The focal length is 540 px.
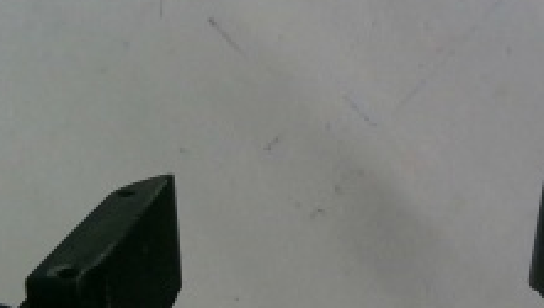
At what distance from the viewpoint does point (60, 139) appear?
185mm

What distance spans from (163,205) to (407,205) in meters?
0.10

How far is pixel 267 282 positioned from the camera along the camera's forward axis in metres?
0.18

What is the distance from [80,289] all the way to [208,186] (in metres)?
0.11

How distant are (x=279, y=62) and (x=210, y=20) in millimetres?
26

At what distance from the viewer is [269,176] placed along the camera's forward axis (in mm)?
178

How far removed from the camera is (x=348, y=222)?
0.577 ft

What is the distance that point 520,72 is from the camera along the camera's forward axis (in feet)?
0.56

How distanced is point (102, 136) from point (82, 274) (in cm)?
12.1

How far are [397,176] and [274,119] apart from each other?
0.04 meters

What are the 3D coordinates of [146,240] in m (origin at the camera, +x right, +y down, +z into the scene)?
(-0.021, 0.014, 0.089)

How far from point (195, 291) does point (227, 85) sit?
71 millimetres

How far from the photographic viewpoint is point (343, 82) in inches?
6.89

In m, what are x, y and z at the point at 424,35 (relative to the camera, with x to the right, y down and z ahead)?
(0.050, -0.038, 0.172)

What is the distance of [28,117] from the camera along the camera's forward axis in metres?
0.19

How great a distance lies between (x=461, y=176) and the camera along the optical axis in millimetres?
172

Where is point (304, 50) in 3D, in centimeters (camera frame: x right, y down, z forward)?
(1.1, -3.4, 17.6)

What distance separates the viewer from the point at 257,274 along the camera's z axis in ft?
0.59
